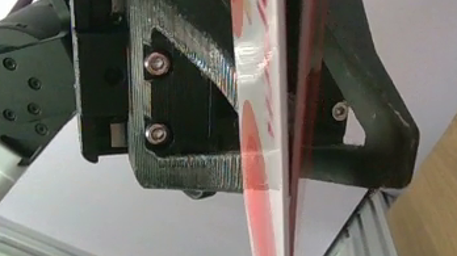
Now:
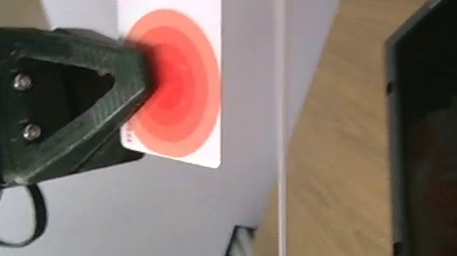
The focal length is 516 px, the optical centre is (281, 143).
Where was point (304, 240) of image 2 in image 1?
[456, 224]
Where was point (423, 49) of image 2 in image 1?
out of view
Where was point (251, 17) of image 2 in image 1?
out of view
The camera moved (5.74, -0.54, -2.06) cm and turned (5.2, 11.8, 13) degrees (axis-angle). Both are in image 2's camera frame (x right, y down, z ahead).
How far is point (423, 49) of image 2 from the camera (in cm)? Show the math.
Match in image 1: out of view, so can't triangulate
Depth ≈ 27.8 cm
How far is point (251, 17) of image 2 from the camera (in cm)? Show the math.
Match in image 1: out of view, so can't triangulate
Depth ≈ 61.2 cm
